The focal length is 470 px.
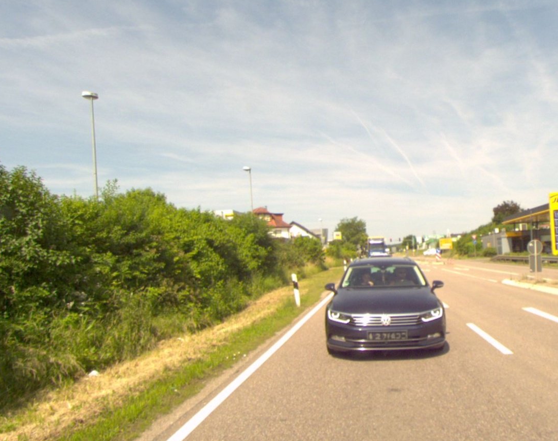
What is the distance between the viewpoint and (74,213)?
12.0m

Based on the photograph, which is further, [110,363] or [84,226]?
[84,226]

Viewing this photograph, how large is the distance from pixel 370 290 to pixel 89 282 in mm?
6079

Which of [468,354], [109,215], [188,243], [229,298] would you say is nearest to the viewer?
[468,354]

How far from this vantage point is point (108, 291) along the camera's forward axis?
1184 centimetres

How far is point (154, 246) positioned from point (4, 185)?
405 centimetres

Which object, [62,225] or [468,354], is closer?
[468,354]

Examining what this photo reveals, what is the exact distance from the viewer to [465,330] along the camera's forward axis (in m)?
9.15

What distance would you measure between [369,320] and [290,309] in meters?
7.31

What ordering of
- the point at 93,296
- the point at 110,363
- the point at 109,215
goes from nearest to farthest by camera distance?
the point at 110,363, the point at 93,296, the point at 109,215

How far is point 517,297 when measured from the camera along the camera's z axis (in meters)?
14.3

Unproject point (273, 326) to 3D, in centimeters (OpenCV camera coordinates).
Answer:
(-3, 248, 1110)

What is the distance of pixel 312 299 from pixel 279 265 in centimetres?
1123

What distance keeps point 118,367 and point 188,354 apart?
149 cm

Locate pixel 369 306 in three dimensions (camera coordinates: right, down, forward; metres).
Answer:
(1.31, 1.20, 6.40)

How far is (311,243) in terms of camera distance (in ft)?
140

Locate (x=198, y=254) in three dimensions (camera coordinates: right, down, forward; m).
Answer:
(-2.34, 1.12, 15.77)

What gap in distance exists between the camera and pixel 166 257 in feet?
45.7

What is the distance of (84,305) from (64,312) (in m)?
0.75

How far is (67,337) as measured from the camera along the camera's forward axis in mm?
9319

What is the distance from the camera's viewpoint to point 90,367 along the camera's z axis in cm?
902

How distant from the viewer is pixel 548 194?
118 feet

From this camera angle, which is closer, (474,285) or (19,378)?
(19,378)
